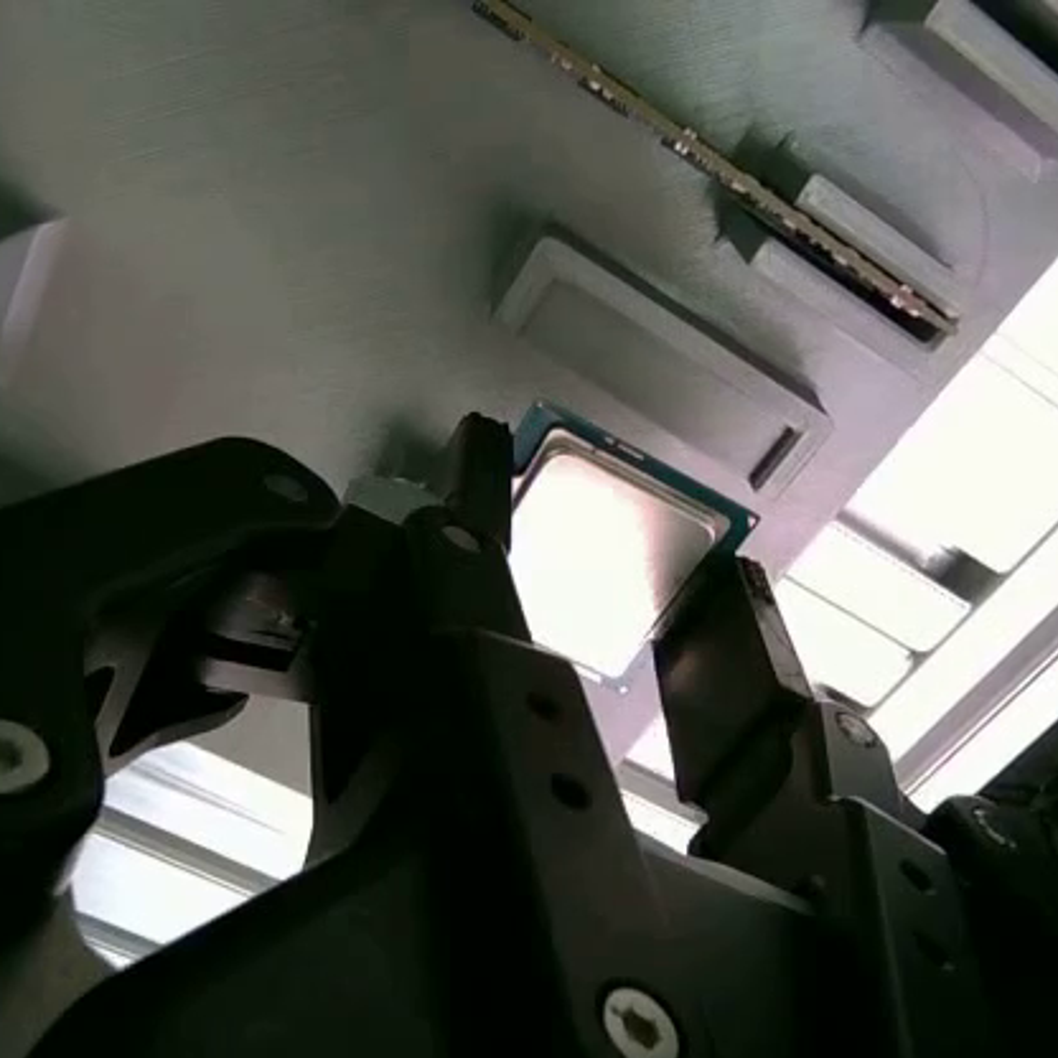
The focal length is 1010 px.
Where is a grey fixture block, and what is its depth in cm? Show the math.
Position in the image: (680, 380)
Edge pixels: (512, 283), (799, 471)
Size in pixels = sqrt((799 - 512)**2 + (471 - 283)**2) = 343 px
Actual size ~ 5.8 cm
Depth = focal length * actual size / size in pixels = 1010 * 5.8 / 343 = 17.1 cm
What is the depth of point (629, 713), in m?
0.215
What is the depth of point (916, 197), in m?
0.160
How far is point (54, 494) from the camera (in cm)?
9.3
